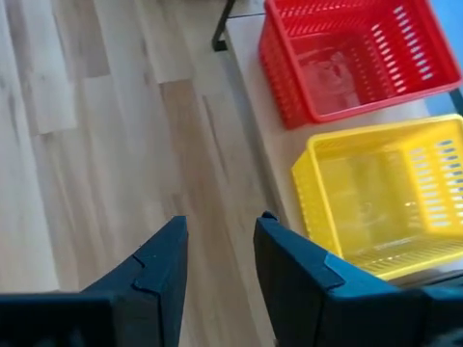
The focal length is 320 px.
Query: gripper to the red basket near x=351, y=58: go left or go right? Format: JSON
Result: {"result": "right"}
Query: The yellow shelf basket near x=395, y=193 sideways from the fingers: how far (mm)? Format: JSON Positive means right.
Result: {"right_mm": 200}
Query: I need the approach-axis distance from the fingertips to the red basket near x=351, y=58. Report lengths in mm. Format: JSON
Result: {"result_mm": 279}
